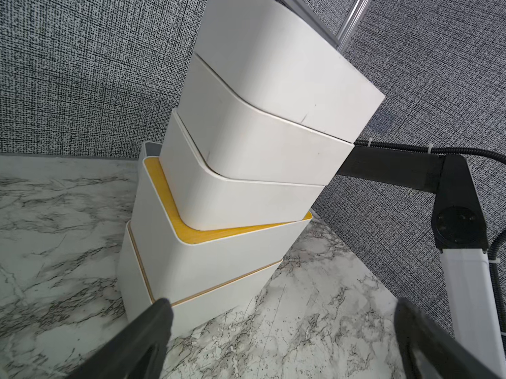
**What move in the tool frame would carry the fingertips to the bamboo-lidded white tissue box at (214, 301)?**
86 mm to the left; 183 mm down; 140 mm forward.

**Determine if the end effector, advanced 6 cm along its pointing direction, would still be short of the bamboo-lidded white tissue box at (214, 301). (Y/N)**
Y.

